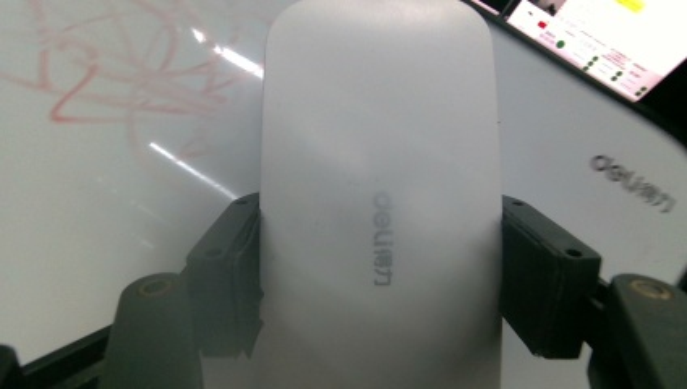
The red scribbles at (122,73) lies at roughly 12 cm from the camera.
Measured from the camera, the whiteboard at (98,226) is 12 cm away.
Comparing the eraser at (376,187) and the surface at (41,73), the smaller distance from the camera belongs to the eraser at (376,187).
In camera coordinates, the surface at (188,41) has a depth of 12 cm.
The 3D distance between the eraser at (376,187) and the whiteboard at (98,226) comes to 10 cm.
